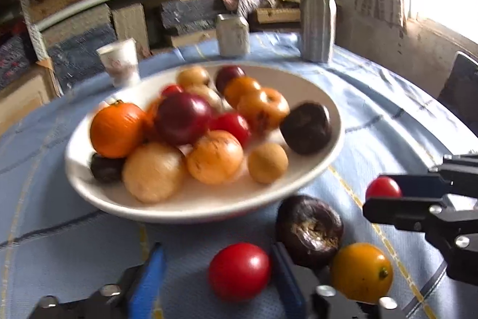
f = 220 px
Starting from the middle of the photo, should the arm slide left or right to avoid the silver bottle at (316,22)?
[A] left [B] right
[A] left
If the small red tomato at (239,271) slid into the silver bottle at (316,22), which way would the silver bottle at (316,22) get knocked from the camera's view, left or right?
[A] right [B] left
[A] right
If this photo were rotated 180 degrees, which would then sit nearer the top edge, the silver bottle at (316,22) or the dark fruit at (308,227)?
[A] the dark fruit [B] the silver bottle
[A] the dark fruit
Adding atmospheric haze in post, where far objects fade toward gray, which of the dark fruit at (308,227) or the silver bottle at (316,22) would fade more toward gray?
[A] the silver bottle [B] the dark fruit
[A] the silver bottle
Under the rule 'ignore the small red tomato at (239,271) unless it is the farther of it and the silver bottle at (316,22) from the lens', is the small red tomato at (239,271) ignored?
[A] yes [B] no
[A] yes
